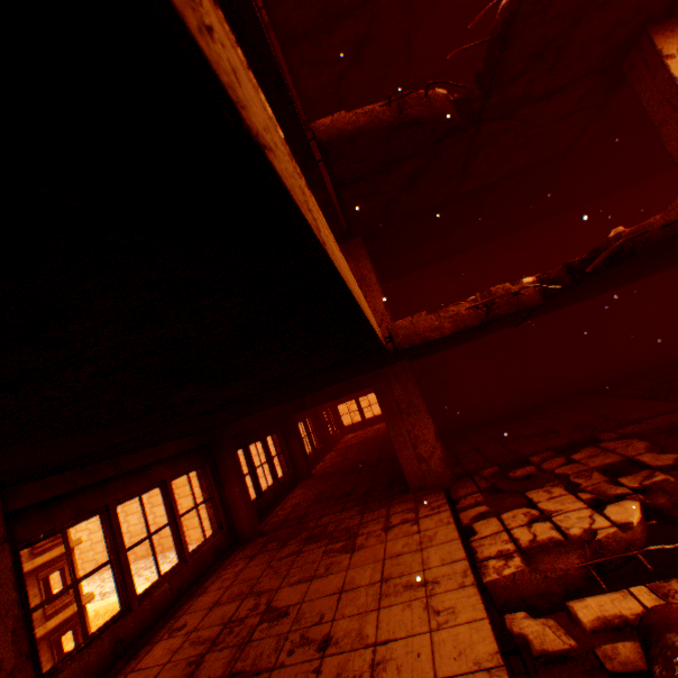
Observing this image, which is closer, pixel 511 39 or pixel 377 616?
pixel 377 616

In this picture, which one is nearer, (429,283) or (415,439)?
(415,439)

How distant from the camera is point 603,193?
38.6 ft

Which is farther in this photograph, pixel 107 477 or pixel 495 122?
pixel 495 122

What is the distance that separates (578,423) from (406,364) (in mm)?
4215

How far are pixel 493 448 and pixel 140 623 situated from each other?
25.0ft

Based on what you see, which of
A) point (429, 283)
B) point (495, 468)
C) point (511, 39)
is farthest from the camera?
point (429, 283)

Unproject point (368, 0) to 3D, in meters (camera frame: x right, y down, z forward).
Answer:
(0.52, -5.98, 6.38)

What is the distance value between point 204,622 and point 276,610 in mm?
1219

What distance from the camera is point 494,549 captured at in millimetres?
4583

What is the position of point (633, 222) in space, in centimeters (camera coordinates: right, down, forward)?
(963, -380, 1198)

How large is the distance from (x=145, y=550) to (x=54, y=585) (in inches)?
578

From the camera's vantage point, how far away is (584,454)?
6526 millimetres

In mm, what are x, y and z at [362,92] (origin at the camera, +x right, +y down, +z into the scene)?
(525, -5659, 8281)

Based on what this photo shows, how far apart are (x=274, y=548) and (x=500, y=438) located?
610cm

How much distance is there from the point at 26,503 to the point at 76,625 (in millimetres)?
22691

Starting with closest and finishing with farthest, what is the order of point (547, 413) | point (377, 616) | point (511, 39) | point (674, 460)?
1. point (377, 616)
2. point (511, 39)
3. point (674, 460)
4. point (547, 413)

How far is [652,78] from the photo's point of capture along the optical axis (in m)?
5.19

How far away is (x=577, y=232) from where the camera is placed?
1224 cm

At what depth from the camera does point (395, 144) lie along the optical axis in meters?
5.51

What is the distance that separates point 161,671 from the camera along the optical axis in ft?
13.9

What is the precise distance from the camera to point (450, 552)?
468 centimetres

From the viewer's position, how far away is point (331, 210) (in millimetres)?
6729
